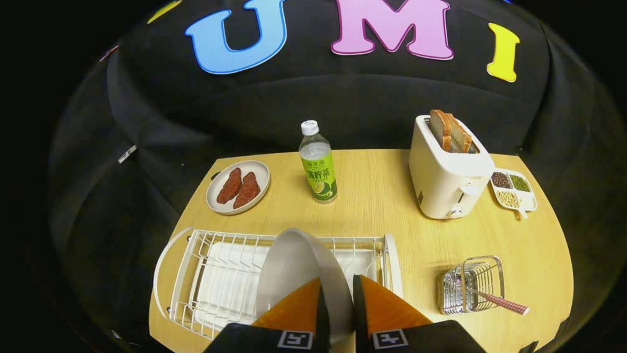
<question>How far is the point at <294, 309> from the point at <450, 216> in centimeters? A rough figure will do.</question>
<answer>They're about 37 cm apart.</answer>
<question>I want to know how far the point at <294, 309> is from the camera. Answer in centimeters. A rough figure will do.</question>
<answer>About 9 cm from the camera.</answer>
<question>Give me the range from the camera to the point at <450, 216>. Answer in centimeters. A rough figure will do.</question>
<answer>33 cm, roughly.</answer>
